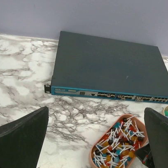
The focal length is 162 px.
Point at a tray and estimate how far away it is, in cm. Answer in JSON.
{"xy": [92, 152], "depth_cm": 42.2}
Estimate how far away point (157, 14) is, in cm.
63.9
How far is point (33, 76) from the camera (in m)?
0.543
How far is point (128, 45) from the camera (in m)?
0.703
